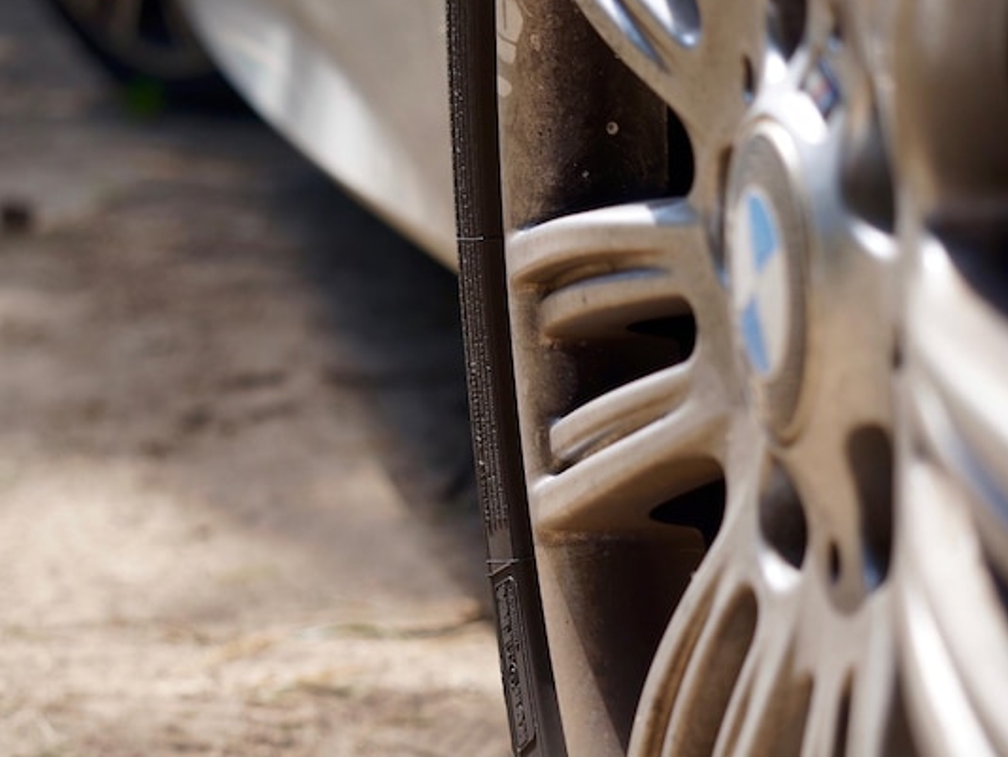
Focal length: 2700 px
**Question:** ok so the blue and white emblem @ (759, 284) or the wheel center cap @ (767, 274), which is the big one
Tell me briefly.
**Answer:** That would be the wheel center cap.

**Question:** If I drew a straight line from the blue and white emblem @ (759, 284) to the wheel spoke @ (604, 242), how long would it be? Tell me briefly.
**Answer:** That's roughly 0.091 m.

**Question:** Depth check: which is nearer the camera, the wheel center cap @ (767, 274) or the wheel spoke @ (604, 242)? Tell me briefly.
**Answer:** The wheel center cap is closest.

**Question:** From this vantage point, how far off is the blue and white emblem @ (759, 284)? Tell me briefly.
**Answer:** It's roughly 0.590 m from the lens.

